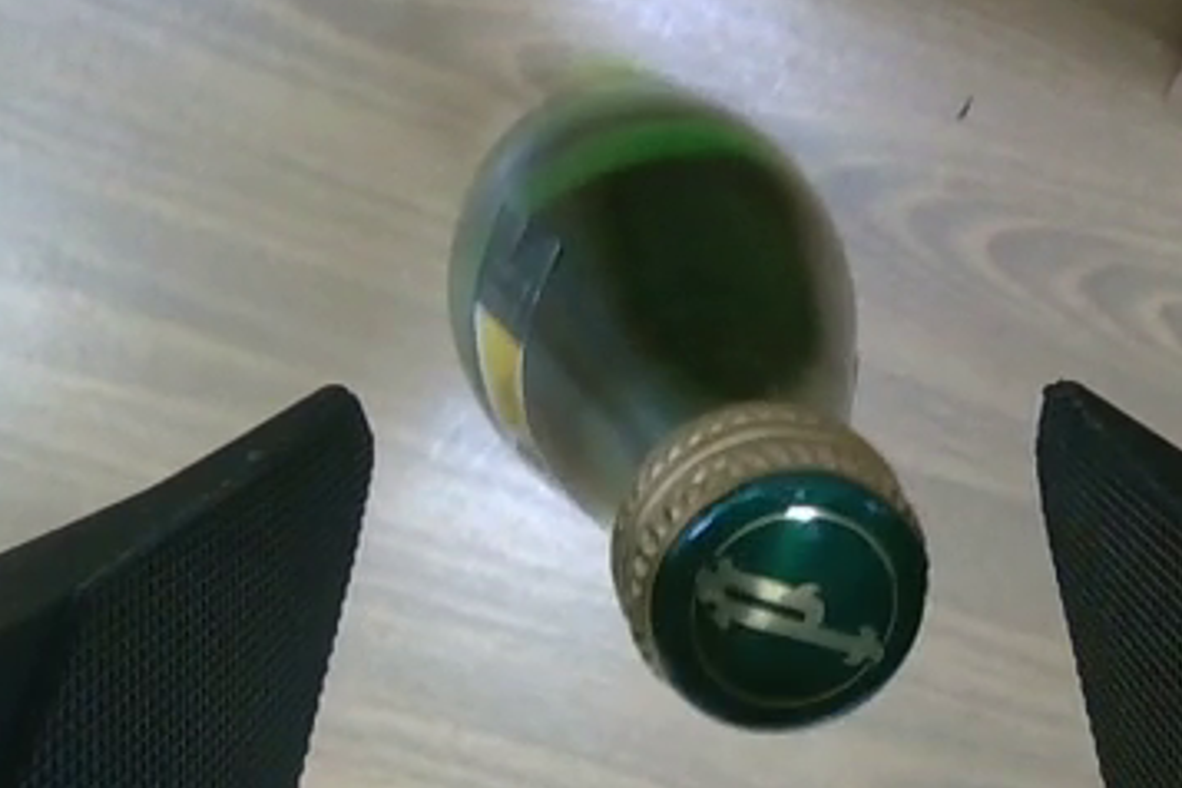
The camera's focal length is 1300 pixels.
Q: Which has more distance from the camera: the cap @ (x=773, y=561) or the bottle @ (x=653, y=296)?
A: The bottle
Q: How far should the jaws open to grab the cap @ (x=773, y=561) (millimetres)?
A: 26 millimetres
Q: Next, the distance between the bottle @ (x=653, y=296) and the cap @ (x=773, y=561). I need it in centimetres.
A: 6 centimetres
